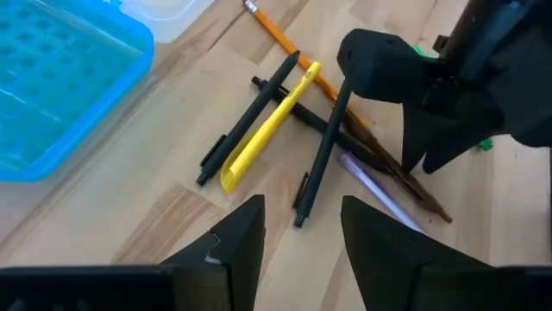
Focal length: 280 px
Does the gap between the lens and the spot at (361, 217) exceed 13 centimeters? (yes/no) No.
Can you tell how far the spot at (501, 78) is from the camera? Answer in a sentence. The depth is 16.3 centimeters.
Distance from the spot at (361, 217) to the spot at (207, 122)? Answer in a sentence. They're about 18.2 centimeters apart.
